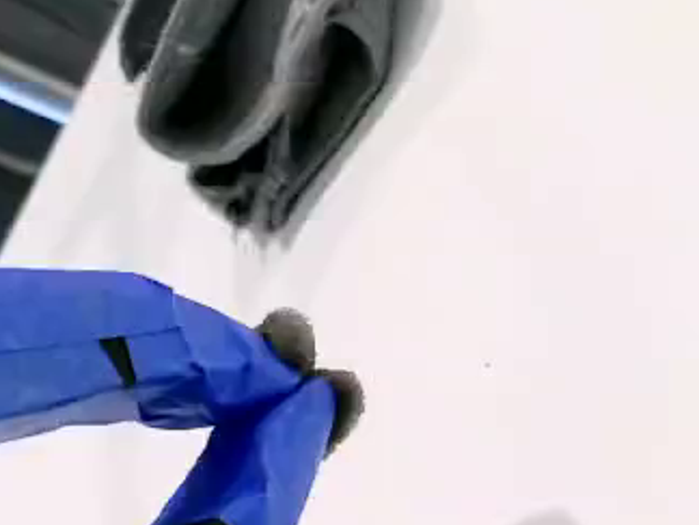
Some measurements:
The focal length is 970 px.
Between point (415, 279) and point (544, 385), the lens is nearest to point (544, 385).
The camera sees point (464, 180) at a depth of 19.9 centimeters.
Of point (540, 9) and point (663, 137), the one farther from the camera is point (540, 9).
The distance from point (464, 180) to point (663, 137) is 5.1 centimeters.
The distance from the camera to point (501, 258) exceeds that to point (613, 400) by 3.3 centimeters.
